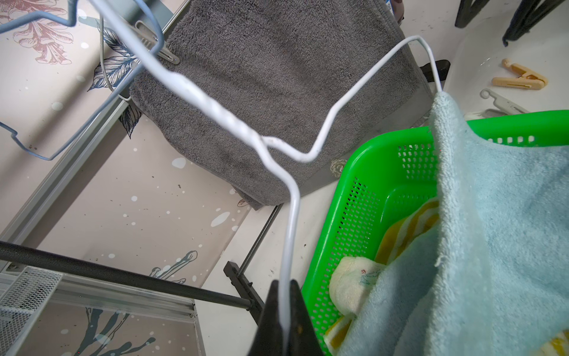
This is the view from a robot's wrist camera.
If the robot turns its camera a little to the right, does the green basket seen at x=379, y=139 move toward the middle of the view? yes
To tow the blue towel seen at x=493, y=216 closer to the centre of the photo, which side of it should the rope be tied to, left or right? left
